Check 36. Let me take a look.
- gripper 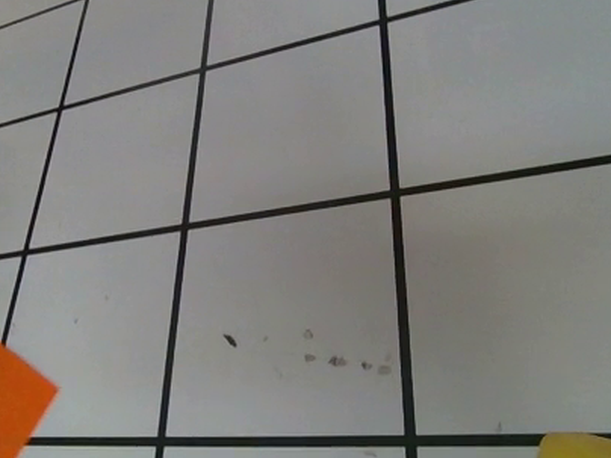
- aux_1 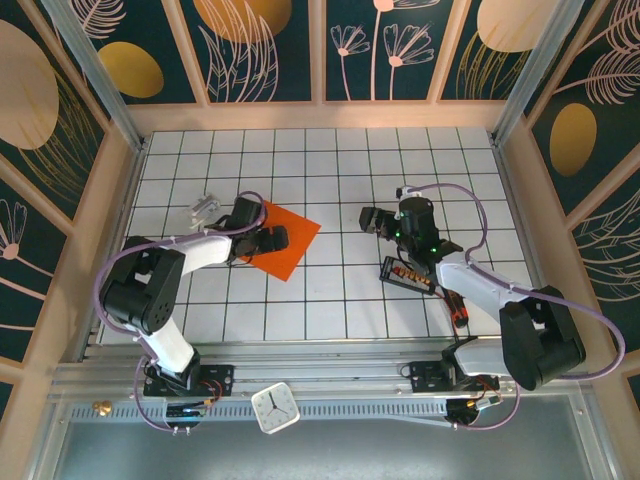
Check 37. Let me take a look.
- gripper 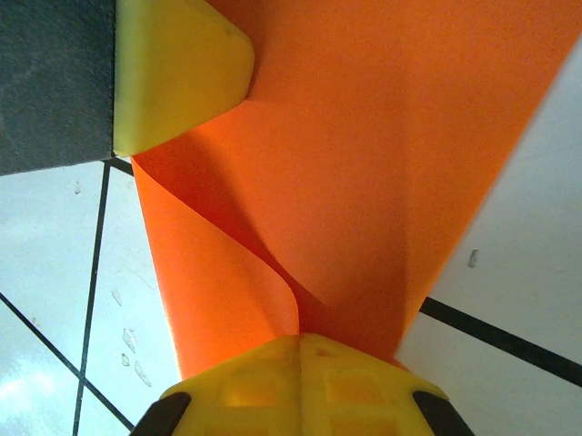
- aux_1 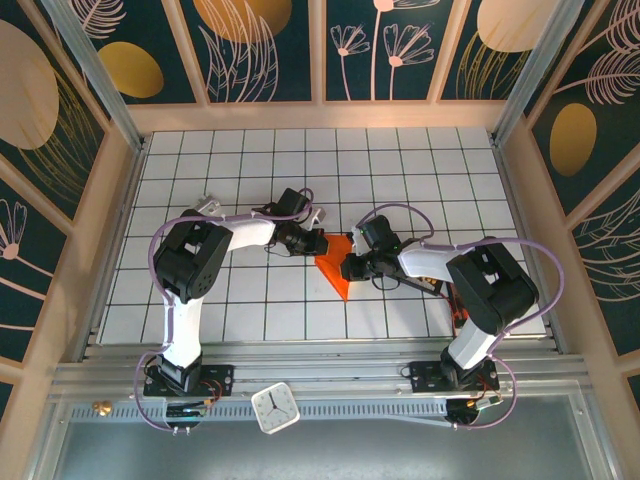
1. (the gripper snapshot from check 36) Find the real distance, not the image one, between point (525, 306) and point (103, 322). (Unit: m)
~0.181 m
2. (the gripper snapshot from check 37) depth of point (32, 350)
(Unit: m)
I'd say 0.183 m.
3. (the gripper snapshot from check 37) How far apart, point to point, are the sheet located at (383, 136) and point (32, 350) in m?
Straight line: 0.204 m.
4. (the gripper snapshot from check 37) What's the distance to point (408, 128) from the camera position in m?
The camera is 0.076 m from point (408, 128).
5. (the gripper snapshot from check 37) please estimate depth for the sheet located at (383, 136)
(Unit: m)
Roughly 0.079 m from the viewpoint.
